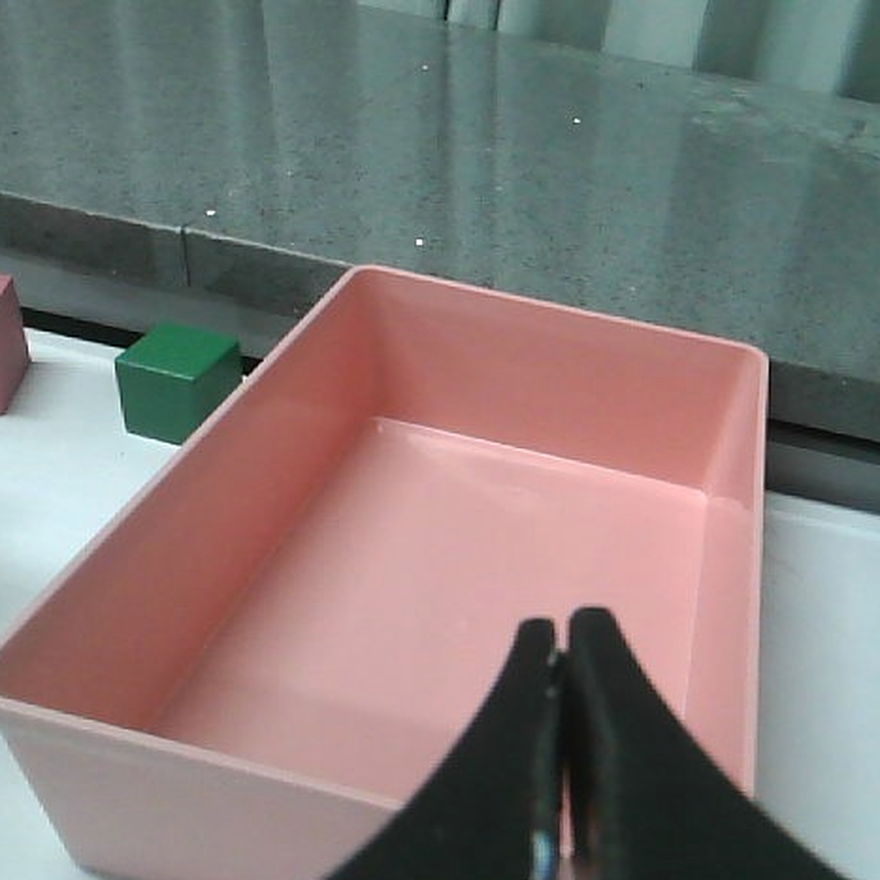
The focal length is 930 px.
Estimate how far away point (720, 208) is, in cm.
71.4
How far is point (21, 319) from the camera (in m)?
0.570
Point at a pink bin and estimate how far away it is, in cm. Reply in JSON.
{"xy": [449, 462], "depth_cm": 55.5}
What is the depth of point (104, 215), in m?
0.552
